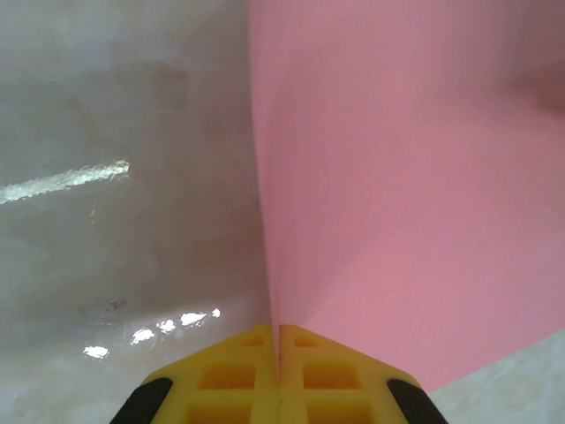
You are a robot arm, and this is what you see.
What is the distance between the camera and pixel (475,102)? Tell me briefly.
That's 0.135 metres.

Camera-to-pixel (33,124) range? Tell me briefly.
Its depth is about 0.097 metres.

What depth would a depth sensor at the camera report for pixel (12,122)? Tell me briefly.
It's roughly 0.095 metres from the lens.

What is the direct line distance between pixel (475,102) and pixel (67,351)? Tell me briefly.
Close to 0.172 metres.

